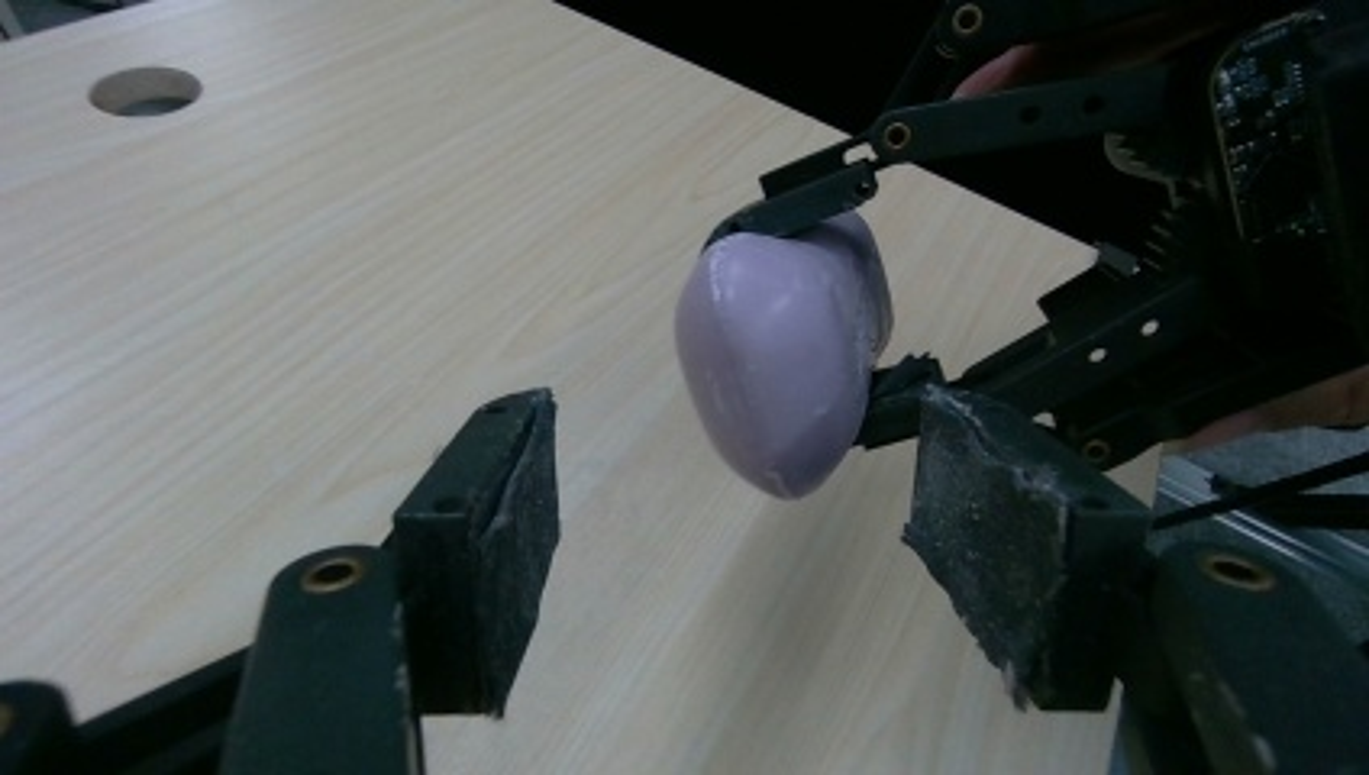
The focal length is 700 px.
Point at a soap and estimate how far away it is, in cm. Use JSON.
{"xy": [786, 353], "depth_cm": 12.7}
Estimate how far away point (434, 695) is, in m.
0.070
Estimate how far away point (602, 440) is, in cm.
27.2
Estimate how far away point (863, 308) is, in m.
0.152
